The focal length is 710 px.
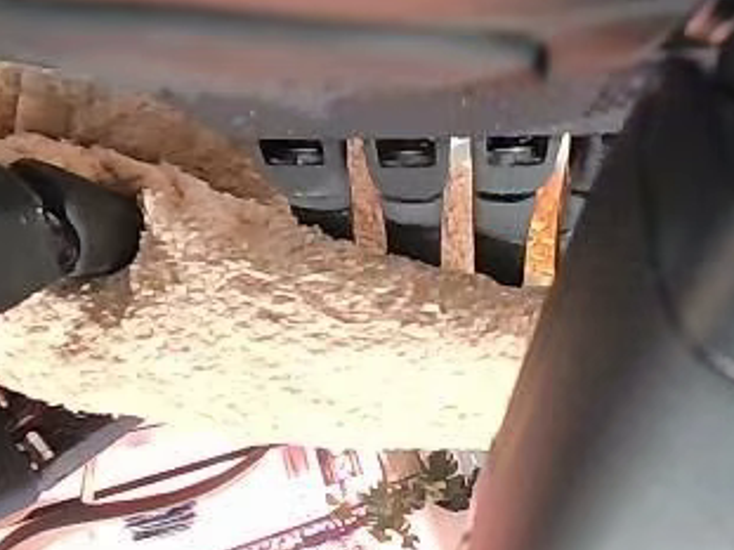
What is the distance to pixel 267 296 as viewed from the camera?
0.147m

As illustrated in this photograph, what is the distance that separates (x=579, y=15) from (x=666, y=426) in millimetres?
39

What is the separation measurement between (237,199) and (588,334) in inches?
3.87

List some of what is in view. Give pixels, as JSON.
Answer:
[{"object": "cloth", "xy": [263, 326]}]

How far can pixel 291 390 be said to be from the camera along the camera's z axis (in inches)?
5.73

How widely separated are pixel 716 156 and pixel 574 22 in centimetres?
1.7

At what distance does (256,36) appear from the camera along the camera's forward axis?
67 mm

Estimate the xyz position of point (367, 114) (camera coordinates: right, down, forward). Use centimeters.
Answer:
(0.0, -1.8, 8.3)

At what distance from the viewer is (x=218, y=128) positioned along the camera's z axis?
89mm

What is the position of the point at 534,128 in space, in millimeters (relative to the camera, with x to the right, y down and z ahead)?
(19, -17, 84)

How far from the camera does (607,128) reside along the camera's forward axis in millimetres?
82

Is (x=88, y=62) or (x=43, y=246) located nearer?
(x=88, y=62)

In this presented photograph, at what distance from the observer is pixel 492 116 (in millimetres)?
78

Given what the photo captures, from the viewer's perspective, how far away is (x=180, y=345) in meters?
0.155

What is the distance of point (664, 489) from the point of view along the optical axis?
0.227ft

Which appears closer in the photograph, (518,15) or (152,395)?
(518,15)

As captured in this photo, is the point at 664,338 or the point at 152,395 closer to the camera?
the point at 664,338

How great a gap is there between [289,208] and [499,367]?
5.2 cm
